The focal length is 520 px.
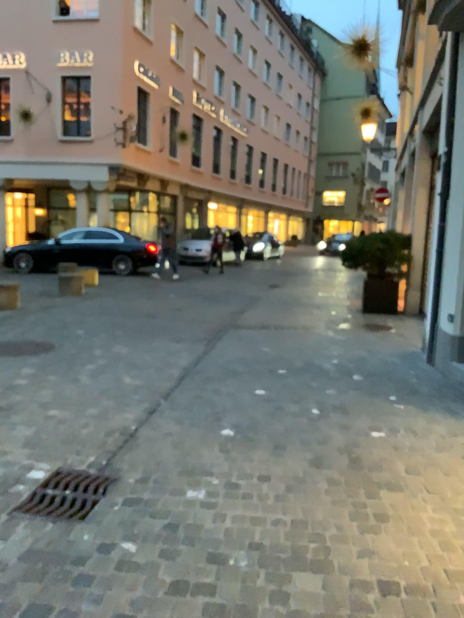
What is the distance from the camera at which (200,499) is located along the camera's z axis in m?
2.60

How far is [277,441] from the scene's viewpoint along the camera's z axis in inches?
131

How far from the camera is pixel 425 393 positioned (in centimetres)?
432

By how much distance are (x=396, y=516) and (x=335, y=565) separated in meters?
0.52

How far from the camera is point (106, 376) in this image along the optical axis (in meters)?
4.65

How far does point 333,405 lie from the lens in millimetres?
3998

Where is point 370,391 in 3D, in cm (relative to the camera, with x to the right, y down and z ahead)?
(116, 74, 436)

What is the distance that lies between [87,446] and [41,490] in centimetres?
54

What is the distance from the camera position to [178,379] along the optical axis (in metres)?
4.70

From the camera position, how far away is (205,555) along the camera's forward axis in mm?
2145

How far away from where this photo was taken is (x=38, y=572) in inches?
80.3

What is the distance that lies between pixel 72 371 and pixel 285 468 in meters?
2.50

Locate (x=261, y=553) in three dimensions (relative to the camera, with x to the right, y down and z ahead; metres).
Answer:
(0.12, 1.04, 2.16)

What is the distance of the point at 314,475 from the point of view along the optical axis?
9.40 ft

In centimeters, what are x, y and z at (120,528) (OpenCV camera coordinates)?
(-50, 102, 235)

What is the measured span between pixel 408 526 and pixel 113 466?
1.60 metres

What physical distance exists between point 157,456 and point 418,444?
1638 millimetres
